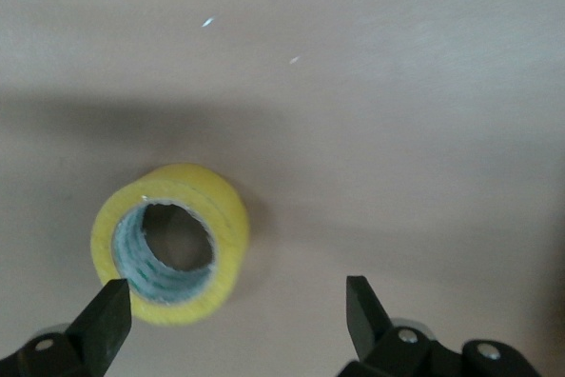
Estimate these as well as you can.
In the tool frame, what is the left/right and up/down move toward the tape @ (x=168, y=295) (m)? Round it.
left by 0.05 m / down by 0.05 m

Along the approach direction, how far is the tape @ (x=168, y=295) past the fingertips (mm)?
about 78 mm

